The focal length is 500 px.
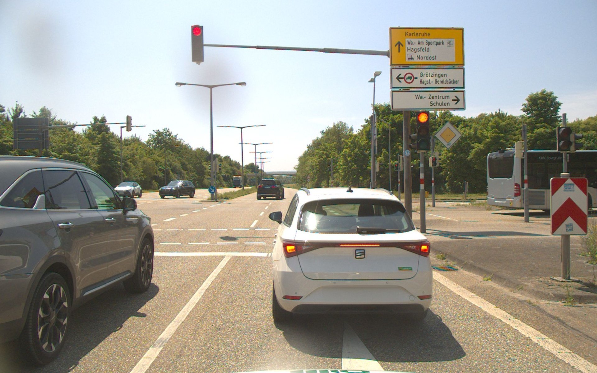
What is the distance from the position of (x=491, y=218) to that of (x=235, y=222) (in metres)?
10.5

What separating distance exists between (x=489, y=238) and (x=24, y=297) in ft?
35.7

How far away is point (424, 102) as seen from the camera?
17012mm

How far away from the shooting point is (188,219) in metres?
20.3

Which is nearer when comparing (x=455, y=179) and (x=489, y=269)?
(x=489, y=269)

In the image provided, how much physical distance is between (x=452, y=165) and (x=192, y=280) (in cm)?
5153

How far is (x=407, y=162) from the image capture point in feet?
160

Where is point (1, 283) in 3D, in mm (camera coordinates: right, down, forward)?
(-2137, 672, 3550)

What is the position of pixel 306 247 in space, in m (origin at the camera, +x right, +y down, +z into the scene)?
(0.03, 0.59, 4.86)

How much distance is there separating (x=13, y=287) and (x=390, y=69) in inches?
580

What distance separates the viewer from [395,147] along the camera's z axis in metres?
59.4

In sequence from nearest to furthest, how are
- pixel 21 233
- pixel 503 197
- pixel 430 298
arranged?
1. pixel 21 233
2. pixel 430 298
3. pixel 503 197

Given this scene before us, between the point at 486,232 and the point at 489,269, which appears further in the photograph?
the point at 486,232

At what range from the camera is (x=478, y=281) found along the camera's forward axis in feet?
25.3

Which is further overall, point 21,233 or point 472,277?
point 472,277

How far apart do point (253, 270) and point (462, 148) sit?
174ft

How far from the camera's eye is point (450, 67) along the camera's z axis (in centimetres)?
1710

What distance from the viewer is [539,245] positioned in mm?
11012

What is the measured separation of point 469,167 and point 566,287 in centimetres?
5215

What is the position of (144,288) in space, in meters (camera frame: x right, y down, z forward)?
(-2.18, 1.37, 6.88)

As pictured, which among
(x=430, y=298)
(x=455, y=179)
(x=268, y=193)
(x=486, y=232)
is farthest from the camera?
(x=455, y=179)

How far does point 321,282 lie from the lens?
470 centimetres

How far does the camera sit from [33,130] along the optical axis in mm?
40027
